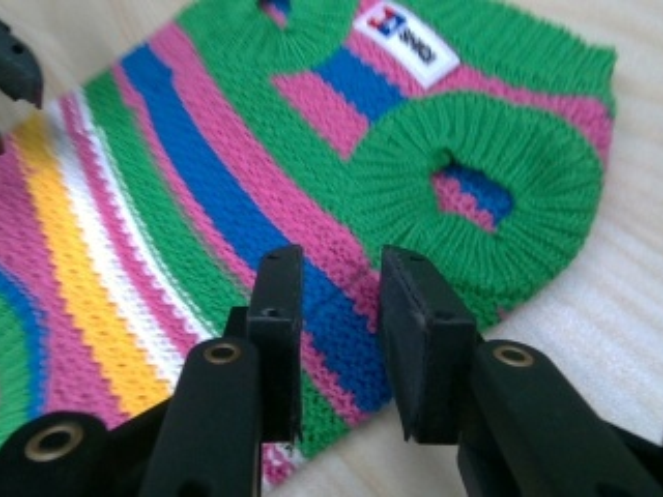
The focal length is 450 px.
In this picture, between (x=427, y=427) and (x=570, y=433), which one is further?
(x=427, y=427)

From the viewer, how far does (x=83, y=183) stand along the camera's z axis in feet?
0.501

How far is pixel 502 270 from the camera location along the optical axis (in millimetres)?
116

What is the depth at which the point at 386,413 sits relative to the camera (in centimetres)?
11.6

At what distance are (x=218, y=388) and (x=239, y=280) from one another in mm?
72

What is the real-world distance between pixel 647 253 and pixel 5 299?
0.191 m

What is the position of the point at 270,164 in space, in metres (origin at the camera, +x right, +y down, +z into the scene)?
(-0.020, -0.026, 0.141)

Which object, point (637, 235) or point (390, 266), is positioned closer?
point (390, 266)

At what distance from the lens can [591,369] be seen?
0.377 feet

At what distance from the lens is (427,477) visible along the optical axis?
112 millimetres

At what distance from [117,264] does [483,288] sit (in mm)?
109

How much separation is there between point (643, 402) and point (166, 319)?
12.3 cm

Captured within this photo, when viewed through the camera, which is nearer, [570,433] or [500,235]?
[570,433]

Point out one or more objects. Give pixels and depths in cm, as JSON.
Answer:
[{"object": "armhole", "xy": [479, 191], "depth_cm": 13.0}, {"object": "sweater", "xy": [199, 195], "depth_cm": 14.1}]

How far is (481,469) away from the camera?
0.064 meters

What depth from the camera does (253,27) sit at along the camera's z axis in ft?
0.528

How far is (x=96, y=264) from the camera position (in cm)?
14.0

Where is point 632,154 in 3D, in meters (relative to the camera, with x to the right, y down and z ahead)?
(0.084, -0.026, 0.132)
